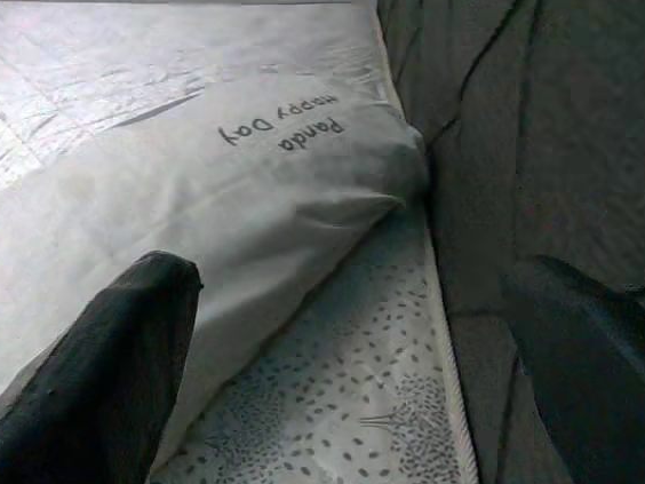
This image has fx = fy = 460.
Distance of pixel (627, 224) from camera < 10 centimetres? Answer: No
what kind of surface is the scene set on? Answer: It looks like a mattress with a pale, dark-speckled cover, next to a dark grey padded surface.
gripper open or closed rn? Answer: It's open, with the two fingers spread wide apart.
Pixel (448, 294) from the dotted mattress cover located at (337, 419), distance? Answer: 17.7 centimetres
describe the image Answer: A white pillow with "Panda Happy Day" printed on it lies on a pale patterned mattress beside a dark grey padded surface, with two dark gripper fingers in the foreground.
